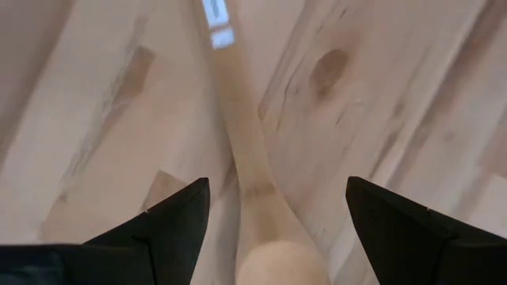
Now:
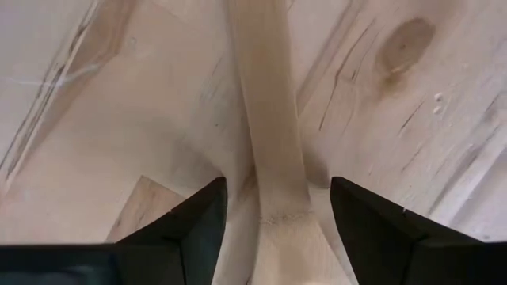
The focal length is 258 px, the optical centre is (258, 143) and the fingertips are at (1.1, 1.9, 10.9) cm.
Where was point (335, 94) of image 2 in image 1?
[285, 103]
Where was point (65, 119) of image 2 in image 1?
[109, 135]
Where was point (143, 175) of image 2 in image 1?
[160, 169]
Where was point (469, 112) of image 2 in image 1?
[383, 109]
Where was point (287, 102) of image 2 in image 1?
[253, 112]
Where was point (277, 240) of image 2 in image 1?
[253, 208]
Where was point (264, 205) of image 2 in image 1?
[242, 185]
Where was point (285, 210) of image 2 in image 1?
[257, 187]
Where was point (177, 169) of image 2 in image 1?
[182, 164]
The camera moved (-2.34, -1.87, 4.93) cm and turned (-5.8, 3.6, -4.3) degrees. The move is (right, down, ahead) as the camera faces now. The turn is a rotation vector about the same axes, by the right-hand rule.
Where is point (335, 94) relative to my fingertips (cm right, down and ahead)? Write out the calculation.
Match in image 1: (285, 103)
Lens distortion: small
Without the rotation = (285, 103) rotated by (5.8, -3.6, 4.3) degrees = (273, 78)
Parallax in x = 273 − 335 = -62 px
Pixels from centre = 273 − 258 = 15 px
Depth = (focal length × move right − pixels from centre × move ahead) ÷ parallax = (258 × (-2.34) − 15 × 4.93) ÷ (-62) = (-603.72 − 73.95) ÷ (-62) = -677.67 ÷ (-62) = 10.9 cm
Right of the camera = (x − centre x) × depth ÷ focal length = (335 − 258) × 10.9 ÷ 258 = 3.3 cm
Down from the camera = (y − centre y) × depth ÷ focal length = (94 − 143) × 10.9 ÷ 258 = -2.1 cm
From the fingertips = (right, down, depth) − fingertips = (3.3, -2.1, 10.9) − (1.1, 1.9, 10.9) = (2.2, -4.0, 0.0) cm
Is that point where the fingertips would close? no
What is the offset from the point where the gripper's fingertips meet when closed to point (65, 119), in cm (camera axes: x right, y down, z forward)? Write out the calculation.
Match in image 1: (109, 135)
Lens distortion: small
Without the rotation = (109, 135) rotated by (5.8, -3.6, 4.3) degrees = (87, 95)
Parallax in y = 95 − 119 = -24 px
Pixels from centre = 95 − 143 = -48 px
Depth = (focal length × move down − pixels from centre × move ahead) ÷ parallax = (258 × (-1.87) − (-48) × 4.93) ÷ (-24) = (-482.46 − (-236.64)) ÷ (-24) = -245.82 ÷ (-24) = 10.2 cm
Right of the camera ≈ -7.8 cm
Down from the camera ≈ -1.0 cm
From the fingertips = (right, down, depth) − fingertips = (-7.8, -1.0, 10.2) − (1.1, 1.9, 10.9) = (-8.9, -2.9, -0.7) cm
Is that point where the fingertips would close? no
